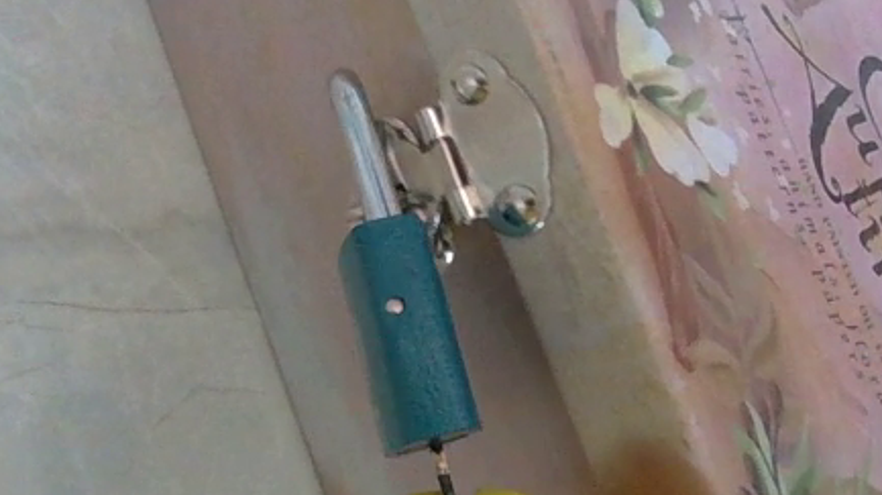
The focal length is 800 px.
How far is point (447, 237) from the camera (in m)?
0.093
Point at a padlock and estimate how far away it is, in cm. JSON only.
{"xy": [424, 408], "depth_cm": 8.2}
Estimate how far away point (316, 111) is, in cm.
12.5
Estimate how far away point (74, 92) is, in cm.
14.3
